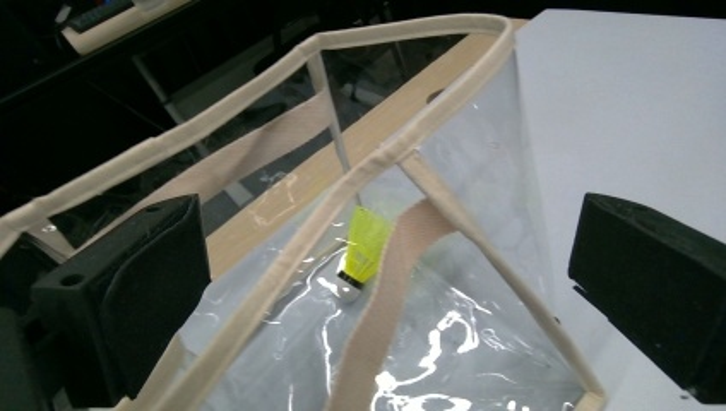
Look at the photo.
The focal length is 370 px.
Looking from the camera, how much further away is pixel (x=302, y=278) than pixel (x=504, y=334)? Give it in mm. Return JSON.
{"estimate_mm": 85}
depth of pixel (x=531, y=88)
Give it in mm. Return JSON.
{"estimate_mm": 472}
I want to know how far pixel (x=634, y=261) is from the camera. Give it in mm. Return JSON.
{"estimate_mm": 74}
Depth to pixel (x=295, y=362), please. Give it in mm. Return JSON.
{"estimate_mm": 312}
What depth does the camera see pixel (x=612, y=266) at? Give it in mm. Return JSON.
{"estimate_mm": 79}
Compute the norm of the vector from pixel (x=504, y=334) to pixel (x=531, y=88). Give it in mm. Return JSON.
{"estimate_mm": 332}
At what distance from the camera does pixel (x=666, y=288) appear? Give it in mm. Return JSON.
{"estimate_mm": 68}
